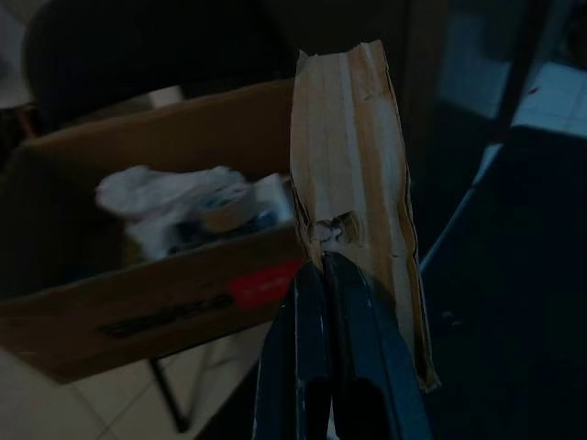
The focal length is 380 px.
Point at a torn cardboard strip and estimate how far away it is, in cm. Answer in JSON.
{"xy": [349, 167], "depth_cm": 12.8}
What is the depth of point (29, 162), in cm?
51.7
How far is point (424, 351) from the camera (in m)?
0.102
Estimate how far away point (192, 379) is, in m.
0.816
